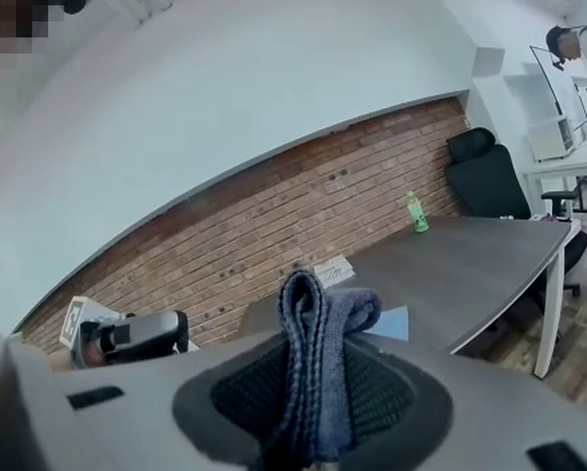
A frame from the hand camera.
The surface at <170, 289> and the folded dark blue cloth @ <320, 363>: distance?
The surface at <170, 289> and the folded dark blue cloth @ <320, 363> sit about 128.9 cm from each other.
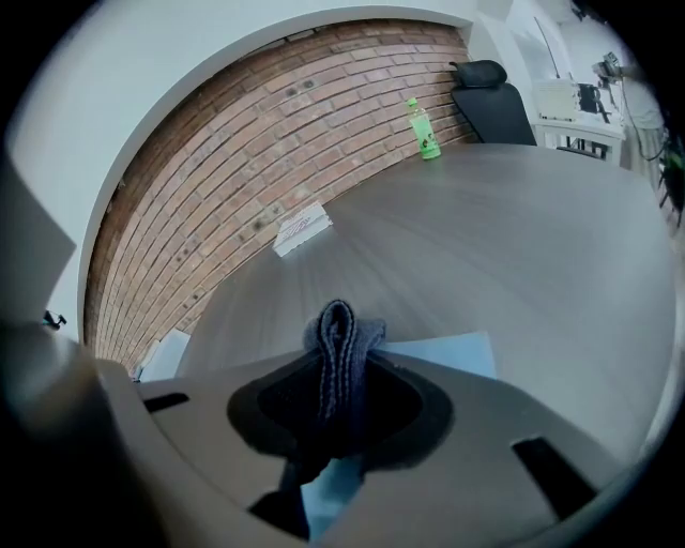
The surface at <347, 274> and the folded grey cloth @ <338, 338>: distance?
The surface at <347, 274> and the folded grey cloth @ <338, 338> sit about 13.4 cm from each other.
